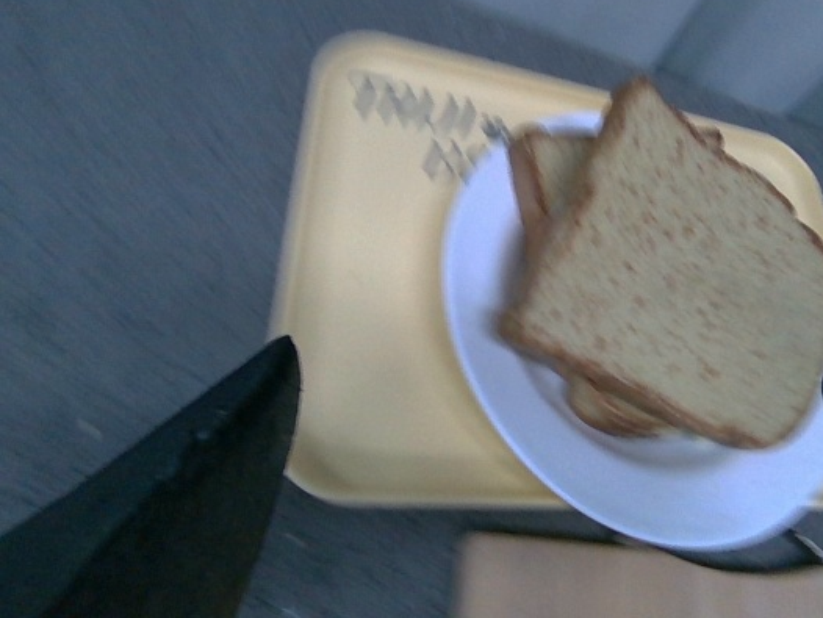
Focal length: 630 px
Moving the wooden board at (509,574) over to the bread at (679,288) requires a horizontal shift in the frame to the right.
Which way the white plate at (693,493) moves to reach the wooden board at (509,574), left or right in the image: left.
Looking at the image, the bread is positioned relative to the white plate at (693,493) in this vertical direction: up.
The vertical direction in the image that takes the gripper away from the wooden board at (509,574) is up.
